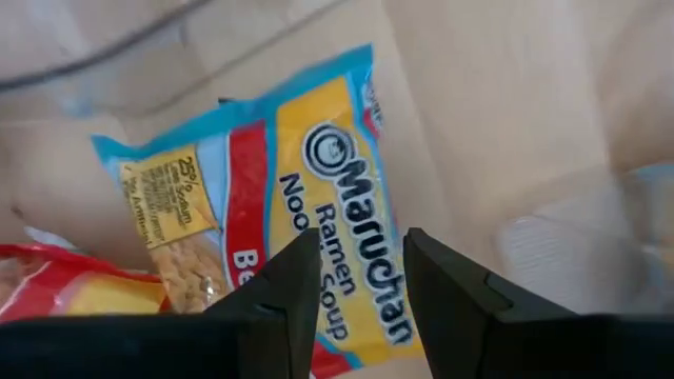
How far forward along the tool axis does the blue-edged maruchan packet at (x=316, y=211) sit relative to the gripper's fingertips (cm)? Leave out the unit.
2.7

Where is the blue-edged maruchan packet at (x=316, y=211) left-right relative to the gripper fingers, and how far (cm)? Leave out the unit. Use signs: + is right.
-1.8

